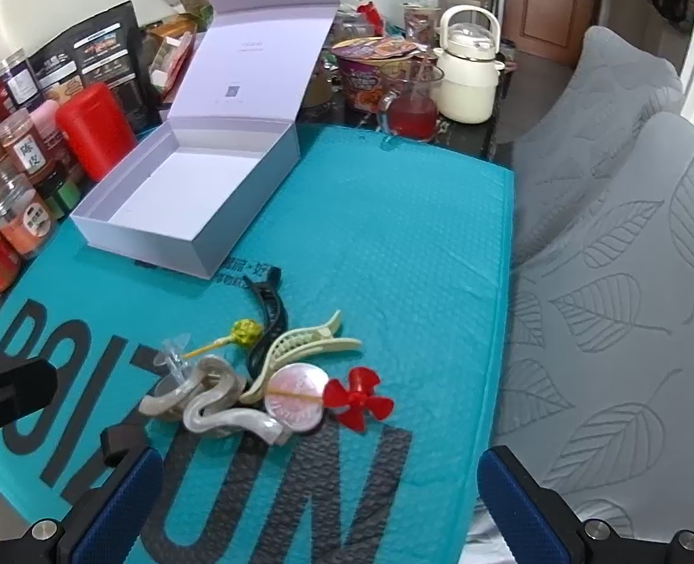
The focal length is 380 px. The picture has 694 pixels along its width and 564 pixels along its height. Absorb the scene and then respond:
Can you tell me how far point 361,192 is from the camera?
44.0cm

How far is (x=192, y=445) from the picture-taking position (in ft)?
0.886

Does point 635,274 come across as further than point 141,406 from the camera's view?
Yes

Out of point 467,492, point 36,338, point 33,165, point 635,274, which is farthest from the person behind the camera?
point 33,165

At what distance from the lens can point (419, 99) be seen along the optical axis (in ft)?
1.498

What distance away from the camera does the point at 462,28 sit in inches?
18.15

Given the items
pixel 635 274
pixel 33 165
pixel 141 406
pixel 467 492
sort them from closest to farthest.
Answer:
pixel 467 492
pixel 141 406
pixel 635 274
pixel 33 165

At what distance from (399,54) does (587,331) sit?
454 mm

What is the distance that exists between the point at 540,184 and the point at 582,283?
14.62 inches

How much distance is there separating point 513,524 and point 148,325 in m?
0.361

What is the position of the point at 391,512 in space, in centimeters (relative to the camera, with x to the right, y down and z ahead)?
(3.5, 16.2, 23.4)

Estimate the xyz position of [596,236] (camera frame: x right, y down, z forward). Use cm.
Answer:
(29.7, -6.4, 38.3)

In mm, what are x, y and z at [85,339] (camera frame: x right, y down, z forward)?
(-281, 53, 338)

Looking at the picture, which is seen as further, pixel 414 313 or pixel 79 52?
pixel 79 52

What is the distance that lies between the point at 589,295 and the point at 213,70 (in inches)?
23.16

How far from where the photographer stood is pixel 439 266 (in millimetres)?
368

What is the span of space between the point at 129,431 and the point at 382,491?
0.203 metres

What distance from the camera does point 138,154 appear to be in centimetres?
47.2

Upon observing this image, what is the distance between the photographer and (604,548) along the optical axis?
0.052m

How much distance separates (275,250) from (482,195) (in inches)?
9.63

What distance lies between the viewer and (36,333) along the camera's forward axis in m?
0.345

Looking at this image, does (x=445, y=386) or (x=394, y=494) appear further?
(x=445, y=386)

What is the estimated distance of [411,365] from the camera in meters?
0.308
